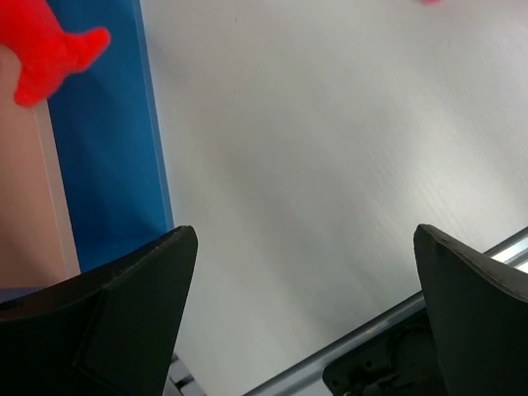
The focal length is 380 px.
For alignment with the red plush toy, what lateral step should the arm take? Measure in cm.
Around 15.5 cm to the left.
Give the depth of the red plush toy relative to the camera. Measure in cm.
About 20.6 cm.
